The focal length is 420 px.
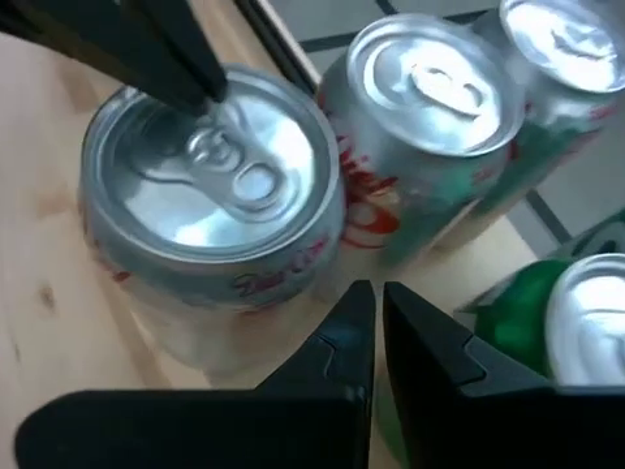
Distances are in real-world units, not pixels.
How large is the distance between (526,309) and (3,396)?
0.34m

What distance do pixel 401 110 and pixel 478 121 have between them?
23 millimetres

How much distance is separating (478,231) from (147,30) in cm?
18.4

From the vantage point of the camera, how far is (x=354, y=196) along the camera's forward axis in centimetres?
12.7

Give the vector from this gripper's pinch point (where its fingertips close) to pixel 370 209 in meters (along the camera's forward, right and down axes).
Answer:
(0.020, -0.002, -0.025)

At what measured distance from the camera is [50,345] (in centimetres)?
32.0

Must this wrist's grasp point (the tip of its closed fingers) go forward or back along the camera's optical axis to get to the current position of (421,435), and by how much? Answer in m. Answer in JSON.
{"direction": "back", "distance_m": 0.036}

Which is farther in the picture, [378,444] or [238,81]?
[378,444]

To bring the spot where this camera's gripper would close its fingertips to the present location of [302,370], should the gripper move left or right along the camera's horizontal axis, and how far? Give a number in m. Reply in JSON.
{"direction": "left", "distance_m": 0.021}

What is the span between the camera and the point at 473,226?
21.0 centimetres

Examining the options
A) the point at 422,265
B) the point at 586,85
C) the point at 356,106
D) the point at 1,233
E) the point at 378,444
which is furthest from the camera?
the point at 1,233

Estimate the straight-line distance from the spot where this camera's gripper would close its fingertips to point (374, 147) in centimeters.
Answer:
4.2

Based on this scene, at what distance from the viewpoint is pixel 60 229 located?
358mm

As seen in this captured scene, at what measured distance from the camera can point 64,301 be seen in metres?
0.34

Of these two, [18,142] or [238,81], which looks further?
[18,142]

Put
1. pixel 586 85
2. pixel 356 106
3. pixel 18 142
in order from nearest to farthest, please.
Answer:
pixel 356 106 < pixel 586 85 < pixel 18 142

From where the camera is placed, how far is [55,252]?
0.35 m

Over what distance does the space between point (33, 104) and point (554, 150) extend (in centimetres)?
43.9

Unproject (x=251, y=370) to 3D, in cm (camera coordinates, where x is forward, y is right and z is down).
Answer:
(19.5, -2.7, 6.1)

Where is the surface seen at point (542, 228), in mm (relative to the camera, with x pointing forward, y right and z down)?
(1493, 846, -22)

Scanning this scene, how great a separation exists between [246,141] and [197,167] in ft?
0.04

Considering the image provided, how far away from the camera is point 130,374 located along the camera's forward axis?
1.049ft

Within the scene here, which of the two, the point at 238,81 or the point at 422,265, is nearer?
the point at 238,81

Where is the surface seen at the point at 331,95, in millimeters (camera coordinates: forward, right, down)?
(119, 6, -39)

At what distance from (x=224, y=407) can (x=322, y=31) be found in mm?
1916

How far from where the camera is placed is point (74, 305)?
335 millimetres

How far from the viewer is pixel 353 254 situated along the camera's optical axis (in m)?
0.15
